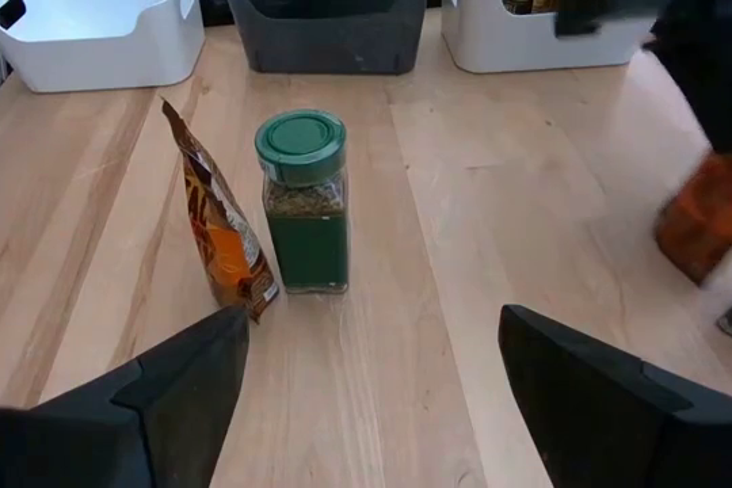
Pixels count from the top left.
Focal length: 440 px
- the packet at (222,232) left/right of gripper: left
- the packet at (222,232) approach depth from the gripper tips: 10.4 cm
